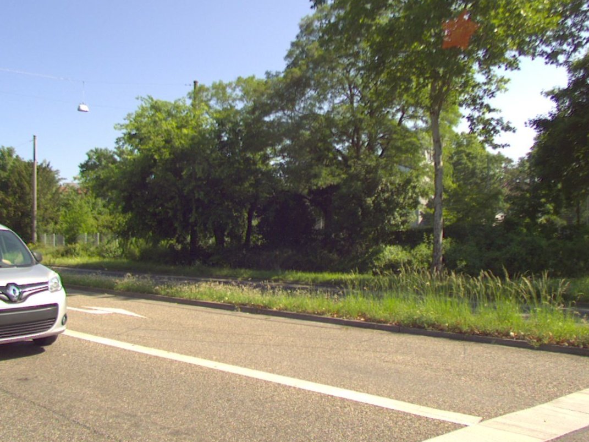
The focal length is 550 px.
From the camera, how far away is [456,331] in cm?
820

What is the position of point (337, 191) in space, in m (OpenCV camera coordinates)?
(2.02, -1.38, 26.84)

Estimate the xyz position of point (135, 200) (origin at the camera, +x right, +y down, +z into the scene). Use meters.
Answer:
(-8.24, -1.06, 27.78)

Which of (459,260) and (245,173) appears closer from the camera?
(459,260)

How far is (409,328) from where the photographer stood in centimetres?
854

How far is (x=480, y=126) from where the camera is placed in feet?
68.4

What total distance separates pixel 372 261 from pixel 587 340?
15832mm

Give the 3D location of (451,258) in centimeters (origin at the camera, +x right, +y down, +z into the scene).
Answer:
(609, 143, 2204)

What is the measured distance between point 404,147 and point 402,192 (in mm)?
3763

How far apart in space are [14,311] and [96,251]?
117 ft

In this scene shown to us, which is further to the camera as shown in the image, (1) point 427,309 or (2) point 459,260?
(2) point 459,260

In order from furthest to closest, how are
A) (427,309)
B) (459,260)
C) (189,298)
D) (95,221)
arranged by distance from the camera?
(95,221), (459,260), (189,298), (427,309)

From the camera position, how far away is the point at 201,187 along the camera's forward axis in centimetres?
2670

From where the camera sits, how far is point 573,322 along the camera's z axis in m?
7.67

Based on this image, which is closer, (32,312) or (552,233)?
(32,312)

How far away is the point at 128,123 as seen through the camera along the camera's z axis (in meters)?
29.5

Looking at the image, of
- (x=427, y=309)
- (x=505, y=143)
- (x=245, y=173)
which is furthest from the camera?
(x=245, y=173)

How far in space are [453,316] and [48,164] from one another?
54227 mm

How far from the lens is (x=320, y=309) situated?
9777mm

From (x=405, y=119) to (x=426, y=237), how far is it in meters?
6.42

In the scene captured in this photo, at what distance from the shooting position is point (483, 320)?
812cm

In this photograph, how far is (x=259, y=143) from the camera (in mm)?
22765

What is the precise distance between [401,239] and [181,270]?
10.8m
